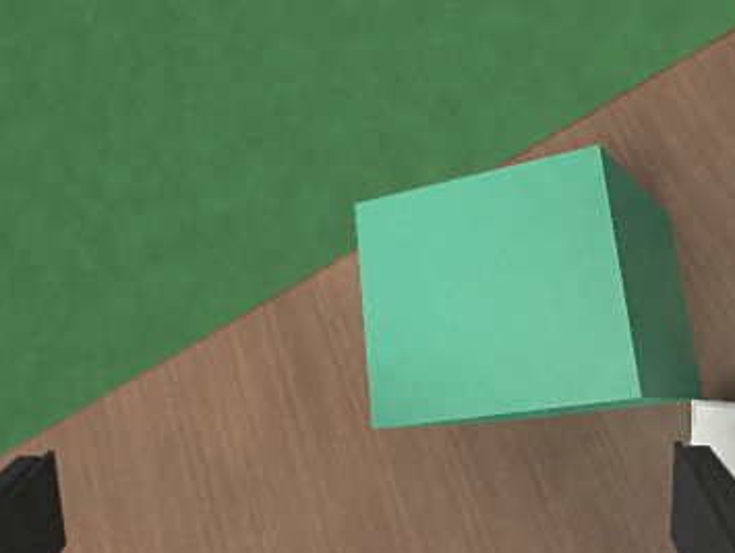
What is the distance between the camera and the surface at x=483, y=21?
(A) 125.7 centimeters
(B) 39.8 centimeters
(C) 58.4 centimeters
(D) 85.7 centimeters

A

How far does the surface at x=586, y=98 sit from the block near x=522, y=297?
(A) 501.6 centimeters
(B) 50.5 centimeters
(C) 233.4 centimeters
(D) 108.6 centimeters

D

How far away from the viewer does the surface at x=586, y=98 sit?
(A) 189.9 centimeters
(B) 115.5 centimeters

B

